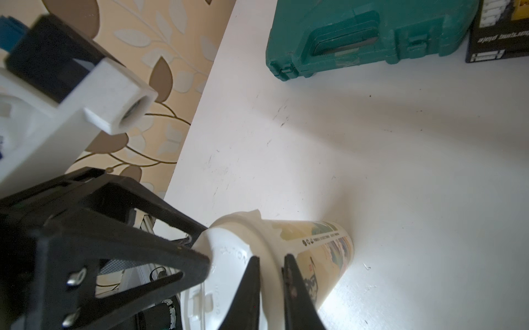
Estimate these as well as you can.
With the gripper as reference, the green tool case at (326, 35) sits to the right.
To be level with the green tool case, the gripper must still advance 24.7 cm.
As shown by the wrist cam, the gripper reaches the green tool case in aim by moving up.
